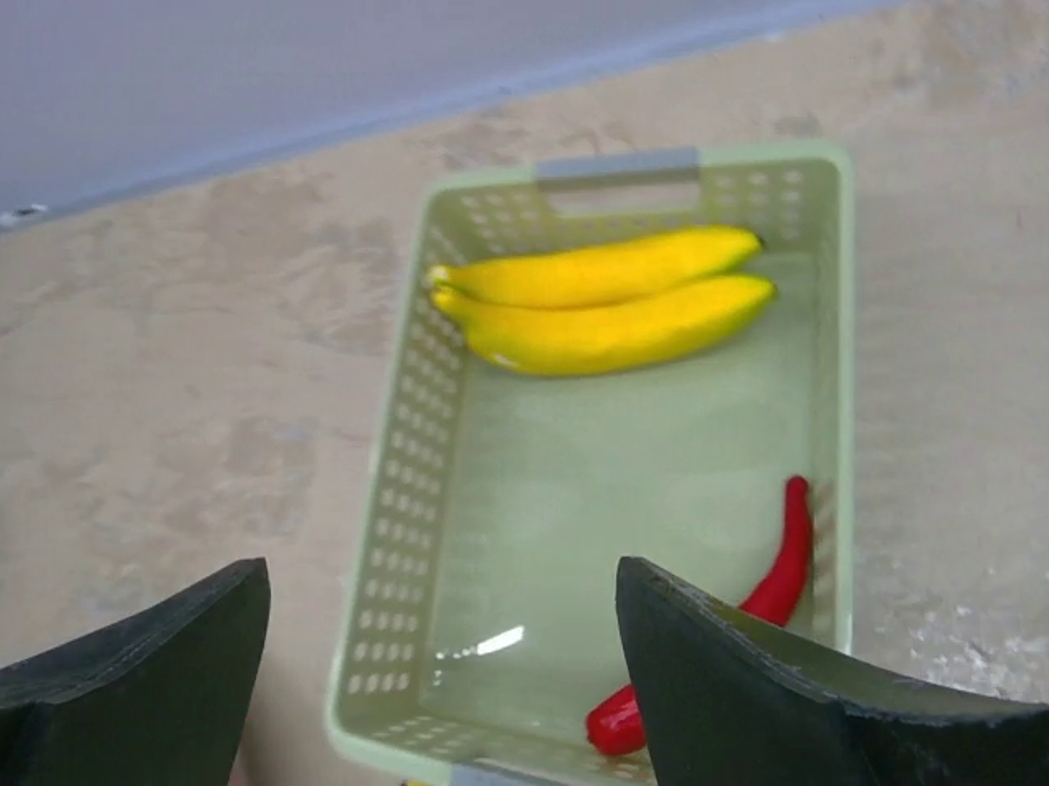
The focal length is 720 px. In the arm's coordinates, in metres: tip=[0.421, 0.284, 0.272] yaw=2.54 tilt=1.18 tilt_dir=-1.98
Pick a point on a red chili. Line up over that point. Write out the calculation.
Red chili: at (617, 737)
Spot straight below the gripper: (644, 648)
Offset right in the picture ≈ -0.012 m
Offset up in the picture ≈ -0.039 m
Picture right, in the arm's axes = (cos(yaw), sin(yaw)) = (cos(2.54), sin(2.54)) = (-0.824, 0.566)
Picture up, in the arm's axes = (-sin(yaw), cos(yaw)) = (-0.566, -0.824)
Move = offset right * picture right + offset up * picture up = -0.012 * (-0.824, 0.566) + (-0.039) * (-0.566, -0.824) = (0.032, 0.025) m
Goal = tip + move = (0.421, 0.284) + (0.032, 0.025) = (0.453, 0.309) m
Distance to move = sqrt(0.032^2 + 0.025^2) = 0.041 m
Lined up before the move (within 0.02 m)? 0.041 >= 0.02, so no
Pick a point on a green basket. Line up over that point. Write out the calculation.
Green basket: at (544, 476)
Spot straight below the gripper: (644, 648)
Offset right in the picture ≈ -0.045 m
Offset up in the picture ≈ 0.093 m
Picture right, in the arm's axes = (cos(yaw), sin(yaw)) = (cos(2.54), sin(2.54)) = (-0.824, 0.566)
Picture up, in the arm's axes = (-sin(yaw), cos(yaw)) = (-0.566, -0.824)
Move = offset right * picture right + offset up * picture up = -0.045 * (-0.824, 0.566) + 0.093 * (-0.566, -0.824) = (-0.016, -0.102) m
Goal = tip + move = (0.421, 0.284) + (-0.016, -0.102) = (0.405, 0.182) m
Distance to move = sqrt((-0.016)^2 + (-0.102)^2) = 0.103 m
Lined up before the move (within 0.02 m)? 0.103 >= 0.02, so no
